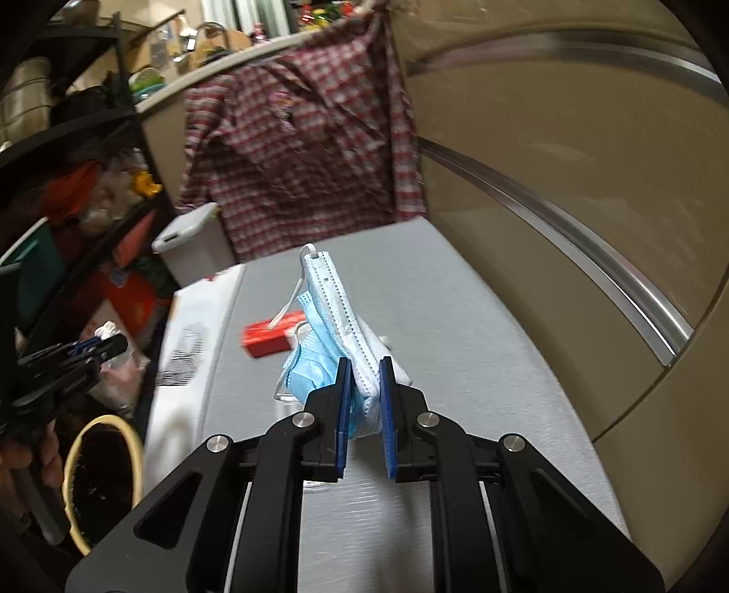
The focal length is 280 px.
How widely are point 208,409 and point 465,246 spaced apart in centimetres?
44.1

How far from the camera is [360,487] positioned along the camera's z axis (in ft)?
0.64

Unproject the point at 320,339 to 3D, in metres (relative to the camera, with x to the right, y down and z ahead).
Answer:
(-0.023, 0.021, 0.144)

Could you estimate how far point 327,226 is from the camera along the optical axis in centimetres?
93.3

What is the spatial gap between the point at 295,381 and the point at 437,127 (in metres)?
0.45

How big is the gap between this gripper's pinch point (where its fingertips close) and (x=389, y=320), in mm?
205

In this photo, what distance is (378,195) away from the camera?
0.68 m

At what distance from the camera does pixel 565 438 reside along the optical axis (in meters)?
0.18

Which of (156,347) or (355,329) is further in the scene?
(156,347)

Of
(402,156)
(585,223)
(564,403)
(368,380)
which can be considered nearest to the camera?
(368,380)

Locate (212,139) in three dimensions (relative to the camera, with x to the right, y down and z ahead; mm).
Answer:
(-485, -509, 692)

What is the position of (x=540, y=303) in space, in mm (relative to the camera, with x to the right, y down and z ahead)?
(194, 4, 265)

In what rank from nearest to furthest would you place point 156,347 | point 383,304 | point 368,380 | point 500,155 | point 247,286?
point 368,380, point 500,155, point 383,304, point 247,286, point 156,347

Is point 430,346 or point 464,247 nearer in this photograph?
point 430,346

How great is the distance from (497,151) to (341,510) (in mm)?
393

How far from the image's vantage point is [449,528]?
0.04 m

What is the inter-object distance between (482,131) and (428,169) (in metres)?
0.24

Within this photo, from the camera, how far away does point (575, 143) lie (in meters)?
0.15

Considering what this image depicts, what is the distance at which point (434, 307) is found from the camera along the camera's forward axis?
0.34m

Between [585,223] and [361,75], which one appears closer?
[585,223]

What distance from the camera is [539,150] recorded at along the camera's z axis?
7.69 inches

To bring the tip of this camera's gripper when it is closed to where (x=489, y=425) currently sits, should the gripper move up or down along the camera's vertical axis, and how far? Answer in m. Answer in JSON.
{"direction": "down", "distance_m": 0.076}

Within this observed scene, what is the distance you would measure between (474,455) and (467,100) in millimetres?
383

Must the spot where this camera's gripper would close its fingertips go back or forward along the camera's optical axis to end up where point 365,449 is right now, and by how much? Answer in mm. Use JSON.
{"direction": "forward", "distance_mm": 90}

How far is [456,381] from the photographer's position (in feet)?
0.84

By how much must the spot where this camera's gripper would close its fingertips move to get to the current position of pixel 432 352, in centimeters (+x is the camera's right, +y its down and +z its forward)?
(7.1, 2.0, 15.6)

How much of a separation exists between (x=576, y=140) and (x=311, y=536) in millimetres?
379
